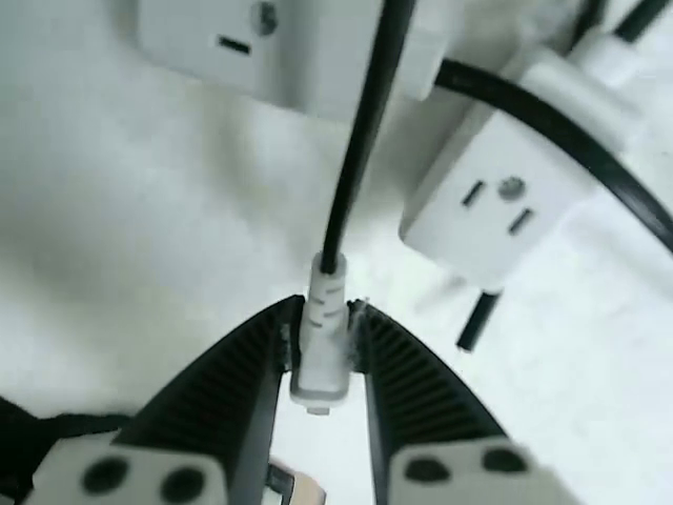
**How far does the white plug near x=319, y=364 lie from the point of view of this shot, in centimetres?**
11.9 cm.

**whats closer to the camera the surface at x=155, y=360 or the surface at x=325, y=339**
The surface at x=325, y=339.

**How far off is the surface at x=129, y=67 from whoever took this picture, in centimetres?**
11.7 cm.

**Find the depth of the surface at x=285, y=82. (in centimetres)**
10.6 cm.

